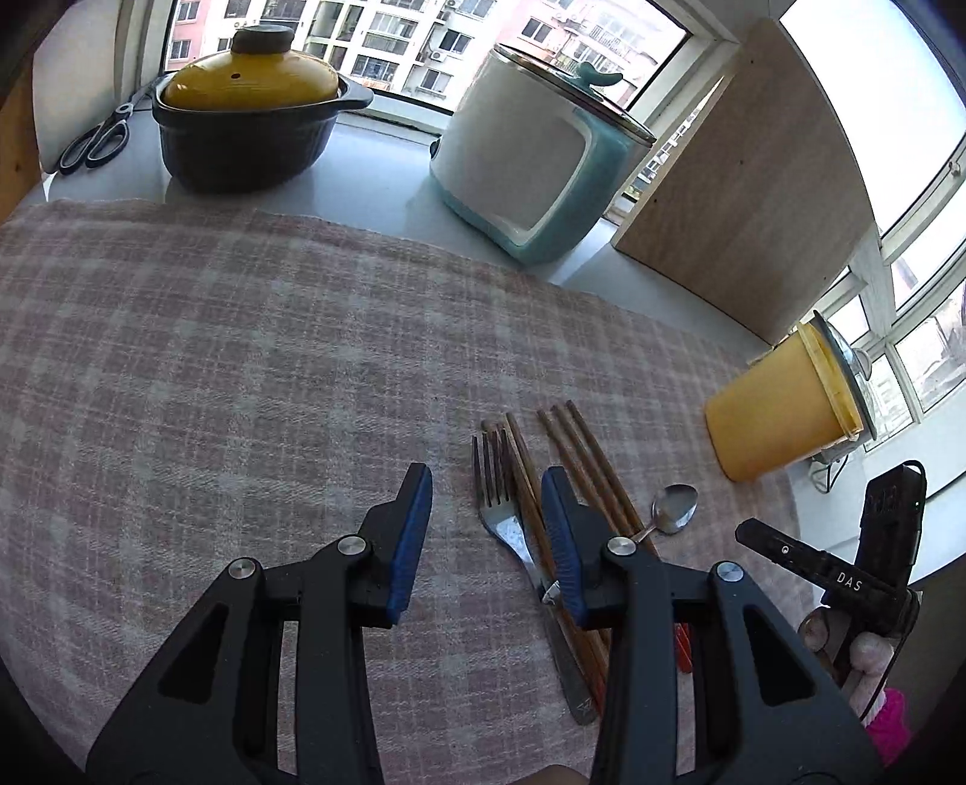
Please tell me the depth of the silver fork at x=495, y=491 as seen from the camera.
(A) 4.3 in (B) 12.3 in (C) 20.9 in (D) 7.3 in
(D)
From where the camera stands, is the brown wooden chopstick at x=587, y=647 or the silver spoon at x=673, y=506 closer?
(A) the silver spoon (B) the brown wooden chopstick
(B)
